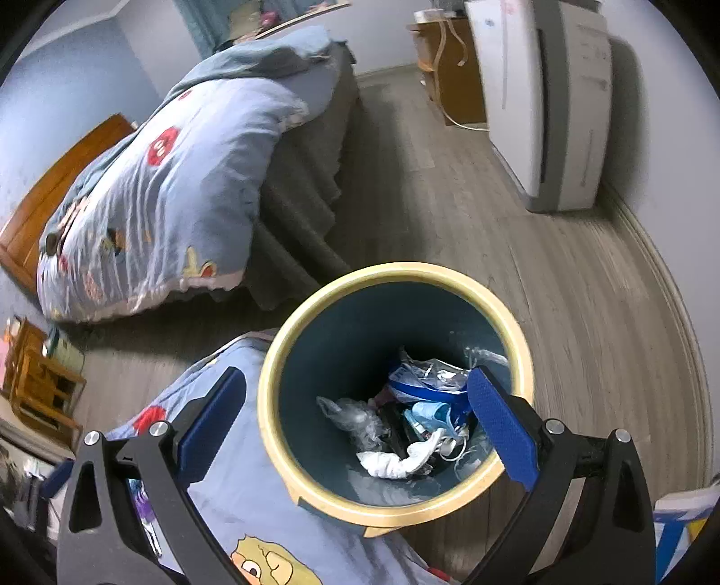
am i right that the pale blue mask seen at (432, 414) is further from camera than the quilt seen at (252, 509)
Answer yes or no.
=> yes
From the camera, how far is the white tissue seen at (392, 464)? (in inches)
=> 12.5 inches
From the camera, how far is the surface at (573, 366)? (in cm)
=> 38.5 centimeters
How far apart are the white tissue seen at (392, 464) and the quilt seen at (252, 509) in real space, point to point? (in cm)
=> 18.9 centimeters
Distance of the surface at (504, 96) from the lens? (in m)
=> 0.502 meters
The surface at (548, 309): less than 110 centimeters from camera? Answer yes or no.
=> yes
